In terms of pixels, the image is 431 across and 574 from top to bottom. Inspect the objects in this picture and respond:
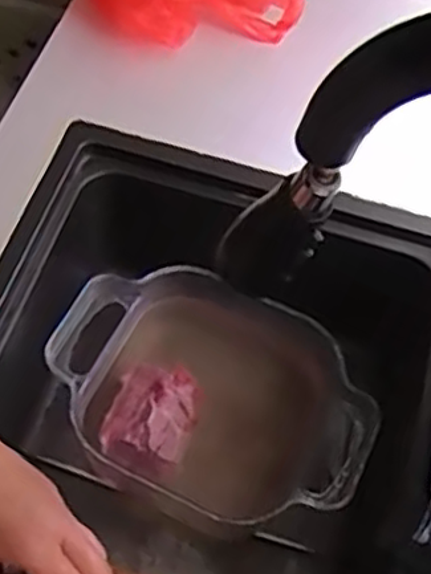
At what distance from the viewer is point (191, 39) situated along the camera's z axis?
0.874 meters

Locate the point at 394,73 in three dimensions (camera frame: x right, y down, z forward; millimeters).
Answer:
(65, -78, 298)

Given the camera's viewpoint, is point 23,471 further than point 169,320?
No

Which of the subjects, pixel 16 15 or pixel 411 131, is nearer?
pixel 411 131

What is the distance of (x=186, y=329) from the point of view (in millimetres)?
879

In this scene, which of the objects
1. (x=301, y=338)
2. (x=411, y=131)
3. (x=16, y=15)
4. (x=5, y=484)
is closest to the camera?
(x=5, y=484)

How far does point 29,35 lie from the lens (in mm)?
1126

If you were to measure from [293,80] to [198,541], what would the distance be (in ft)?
1.581

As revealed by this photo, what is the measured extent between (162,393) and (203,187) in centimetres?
20.8

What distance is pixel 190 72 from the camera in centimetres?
86.6

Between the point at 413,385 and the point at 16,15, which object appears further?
the point at 16,15

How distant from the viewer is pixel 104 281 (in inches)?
31.12

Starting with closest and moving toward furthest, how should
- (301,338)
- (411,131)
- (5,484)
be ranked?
(5,484) < (411,131) < (301,338)

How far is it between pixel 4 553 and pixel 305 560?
385mm

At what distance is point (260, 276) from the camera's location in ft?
2.593

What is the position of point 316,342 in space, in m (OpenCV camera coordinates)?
(0.098, 0.055, 0.792)

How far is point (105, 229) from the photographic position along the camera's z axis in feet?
2.723

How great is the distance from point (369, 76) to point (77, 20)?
625mm

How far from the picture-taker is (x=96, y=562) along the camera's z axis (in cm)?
50.0

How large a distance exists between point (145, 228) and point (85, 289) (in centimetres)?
8.9

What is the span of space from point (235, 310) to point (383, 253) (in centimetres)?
16.1

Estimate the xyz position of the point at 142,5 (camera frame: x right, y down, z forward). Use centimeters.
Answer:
(-7.3, -27.7, 79.1)

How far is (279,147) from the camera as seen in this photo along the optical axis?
831mm
